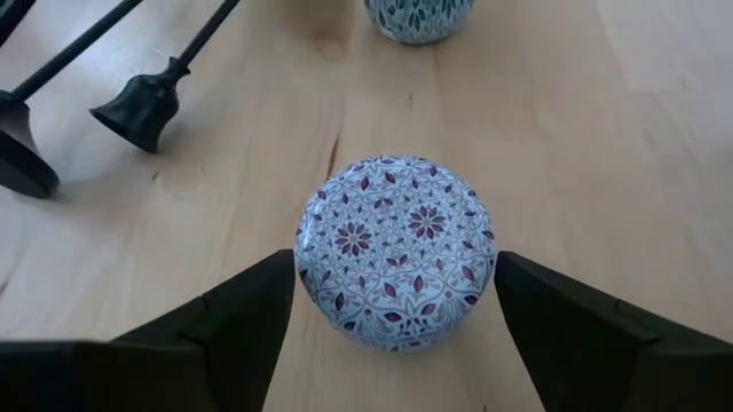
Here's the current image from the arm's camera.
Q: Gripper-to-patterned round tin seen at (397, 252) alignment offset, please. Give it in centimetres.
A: 0.2 centimetres to the left and 0.9 centimetres up
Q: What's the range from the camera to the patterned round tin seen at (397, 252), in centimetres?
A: 9.8 centimetres
